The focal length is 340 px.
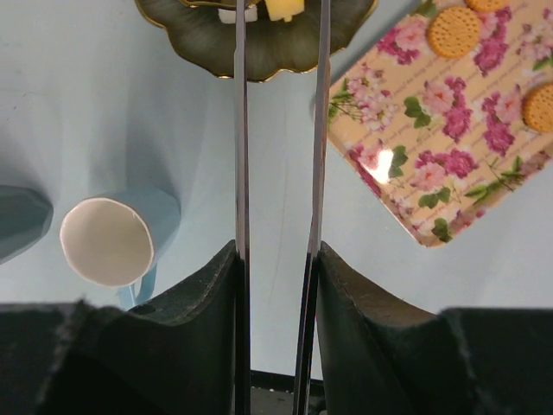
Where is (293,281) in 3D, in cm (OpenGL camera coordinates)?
(1.6, -8.7, -41.1)

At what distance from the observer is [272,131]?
0.370 meters

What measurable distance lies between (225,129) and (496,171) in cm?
30.1

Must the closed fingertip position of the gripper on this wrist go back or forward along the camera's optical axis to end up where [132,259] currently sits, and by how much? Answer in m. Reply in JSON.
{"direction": "forward", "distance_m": 0.179}

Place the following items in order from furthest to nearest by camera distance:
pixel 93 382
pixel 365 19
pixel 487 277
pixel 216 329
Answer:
pixel 487 277, pixel 365 19, pixel 216 329, pixel 93 382

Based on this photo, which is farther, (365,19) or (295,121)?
(295,121)

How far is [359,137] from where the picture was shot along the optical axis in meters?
0.364

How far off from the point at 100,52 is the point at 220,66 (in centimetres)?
14.1

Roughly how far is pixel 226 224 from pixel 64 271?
219mm

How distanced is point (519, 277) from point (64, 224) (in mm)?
487

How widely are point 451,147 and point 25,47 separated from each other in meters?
0.470

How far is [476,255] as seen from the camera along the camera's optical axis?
39.3 cm

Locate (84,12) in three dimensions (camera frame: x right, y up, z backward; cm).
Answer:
(-20.4, 20.5, -34.8)

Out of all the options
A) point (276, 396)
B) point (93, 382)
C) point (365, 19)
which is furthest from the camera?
point (276, 396)

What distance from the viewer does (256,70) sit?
327 mm

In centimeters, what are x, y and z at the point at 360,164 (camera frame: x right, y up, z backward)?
(8.8, 4.9, -37.1)

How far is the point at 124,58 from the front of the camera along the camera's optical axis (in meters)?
0.358

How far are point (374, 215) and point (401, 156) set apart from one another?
7.2 cm

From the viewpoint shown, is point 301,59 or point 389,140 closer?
point 301,59

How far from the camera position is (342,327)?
0.080 m

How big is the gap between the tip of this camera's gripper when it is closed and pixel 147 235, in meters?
0.177

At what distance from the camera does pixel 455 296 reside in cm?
40.7

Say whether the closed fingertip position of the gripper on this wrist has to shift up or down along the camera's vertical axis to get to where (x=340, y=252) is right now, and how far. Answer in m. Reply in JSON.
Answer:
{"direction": "down", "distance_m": 0.033}

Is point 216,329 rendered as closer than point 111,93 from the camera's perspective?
Yes

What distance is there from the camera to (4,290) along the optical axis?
1.417ft

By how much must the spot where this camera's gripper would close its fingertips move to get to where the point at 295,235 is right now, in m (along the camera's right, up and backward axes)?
(0.019, -0.014, -0.247)

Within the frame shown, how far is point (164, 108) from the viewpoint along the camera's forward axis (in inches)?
14.50
